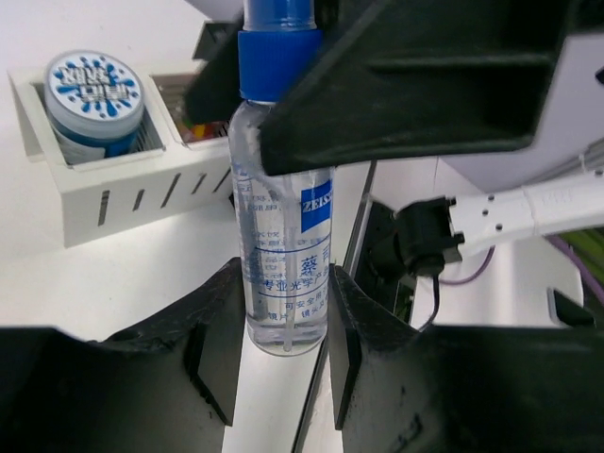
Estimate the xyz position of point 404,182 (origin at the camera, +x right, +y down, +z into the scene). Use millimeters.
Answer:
(182, -84, 658)

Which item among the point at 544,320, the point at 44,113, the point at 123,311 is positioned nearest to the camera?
the point at 44,113

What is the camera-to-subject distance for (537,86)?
0.319 feet

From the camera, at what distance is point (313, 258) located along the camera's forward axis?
12.6cm

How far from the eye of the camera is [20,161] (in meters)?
0.371

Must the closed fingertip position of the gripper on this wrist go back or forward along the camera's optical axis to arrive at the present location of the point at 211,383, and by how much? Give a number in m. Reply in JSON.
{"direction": "back", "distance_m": 0.055}

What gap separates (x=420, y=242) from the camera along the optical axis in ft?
1.422

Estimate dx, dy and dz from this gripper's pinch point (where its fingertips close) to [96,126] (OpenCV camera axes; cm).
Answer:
(-13.8, -8.9, 10.9)

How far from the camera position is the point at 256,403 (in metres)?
0.398

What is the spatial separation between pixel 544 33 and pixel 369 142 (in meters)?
0.051

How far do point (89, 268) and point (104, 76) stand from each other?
0.627 ft

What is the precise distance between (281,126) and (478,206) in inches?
15.35

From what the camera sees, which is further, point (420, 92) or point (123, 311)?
point (123, 311)

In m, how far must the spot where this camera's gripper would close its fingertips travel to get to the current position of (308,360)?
0.330

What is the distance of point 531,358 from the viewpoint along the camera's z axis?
3.2cm

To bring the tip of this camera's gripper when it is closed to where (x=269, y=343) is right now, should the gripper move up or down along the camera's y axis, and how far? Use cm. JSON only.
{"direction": "down", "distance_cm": 2.8}

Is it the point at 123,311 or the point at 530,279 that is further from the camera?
the point at 530,279

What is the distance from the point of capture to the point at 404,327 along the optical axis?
83mm

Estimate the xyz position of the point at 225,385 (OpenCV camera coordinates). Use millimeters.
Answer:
(-23, 47, 112)

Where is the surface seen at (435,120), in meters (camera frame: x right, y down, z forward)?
(0.036, -0.030, 0.101)

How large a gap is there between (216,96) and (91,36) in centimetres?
45.2

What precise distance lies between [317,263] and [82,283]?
12.62 inches

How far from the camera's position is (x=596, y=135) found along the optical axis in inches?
23.49

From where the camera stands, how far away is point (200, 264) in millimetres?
424

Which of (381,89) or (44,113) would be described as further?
(44,113)

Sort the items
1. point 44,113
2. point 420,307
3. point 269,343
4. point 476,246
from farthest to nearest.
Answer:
1. point 420,307
2. point 476,246
3. point 44,113
4. point 269,343
